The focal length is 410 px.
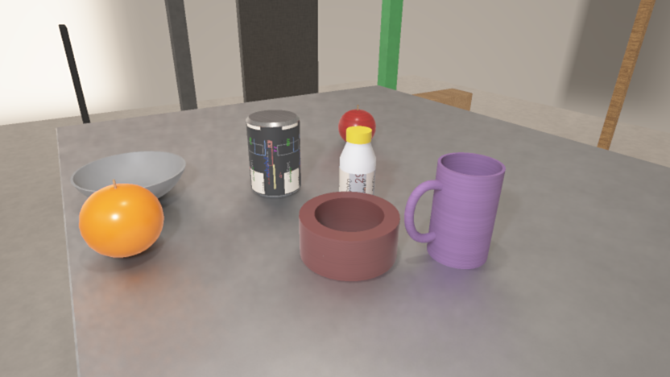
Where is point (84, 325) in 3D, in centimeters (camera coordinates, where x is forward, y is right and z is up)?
(35.6, -21.9, -11.9)

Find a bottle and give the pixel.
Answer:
(357, 162)

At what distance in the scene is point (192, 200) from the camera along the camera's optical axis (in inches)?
22.39

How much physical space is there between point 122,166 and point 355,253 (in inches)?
16.32

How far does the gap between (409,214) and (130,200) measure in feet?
0.943

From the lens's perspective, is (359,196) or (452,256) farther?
(359,196)

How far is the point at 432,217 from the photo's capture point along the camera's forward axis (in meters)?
0.444

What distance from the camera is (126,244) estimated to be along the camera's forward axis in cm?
41.6

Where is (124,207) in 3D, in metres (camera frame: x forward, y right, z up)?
(0.412, -0.214, -0.019)

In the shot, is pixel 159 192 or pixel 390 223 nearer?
pixel 390 223

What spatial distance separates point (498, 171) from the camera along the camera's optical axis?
1.402 feet

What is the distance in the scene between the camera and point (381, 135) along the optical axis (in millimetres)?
839

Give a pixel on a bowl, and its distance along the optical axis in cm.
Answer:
[131, 171], 61.7 cm

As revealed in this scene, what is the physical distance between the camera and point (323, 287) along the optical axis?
0.407 meters

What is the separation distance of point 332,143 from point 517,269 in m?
0.439

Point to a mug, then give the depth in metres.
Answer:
(460, 209), 0.410 metres

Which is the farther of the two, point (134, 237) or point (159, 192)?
point (159, 192)

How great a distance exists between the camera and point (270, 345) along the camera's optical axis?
1.115 ft

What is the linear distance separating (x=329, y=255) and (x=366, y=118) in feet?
1.312

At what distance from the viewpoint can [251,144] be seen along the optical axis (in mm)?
554
